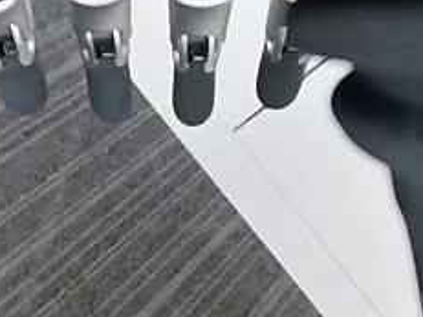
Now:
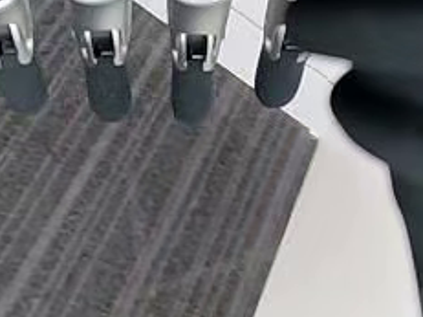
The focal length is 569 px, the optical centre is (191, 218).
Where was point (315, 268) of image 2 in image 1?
out of view
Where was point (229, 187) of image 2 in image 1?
out of view
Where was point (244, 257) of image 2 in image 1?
out of view
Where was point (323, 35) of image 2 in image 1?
on the gripper
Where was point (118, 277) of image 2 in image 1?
out of view
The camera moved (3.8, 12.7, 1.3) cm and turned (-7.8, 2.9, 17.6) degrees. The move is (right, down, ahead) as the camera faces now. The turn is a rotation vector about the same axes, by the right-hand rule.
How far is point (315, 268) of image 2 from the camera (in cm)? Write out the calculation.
In image 1: out of view, so can't triangulate
Estimated depth ≈ 61.2 cm
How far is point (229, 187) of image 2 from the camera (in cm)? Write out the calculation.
In image 1: out of view, so can't triangulate
Estimated depth ≈ 72.7 cm
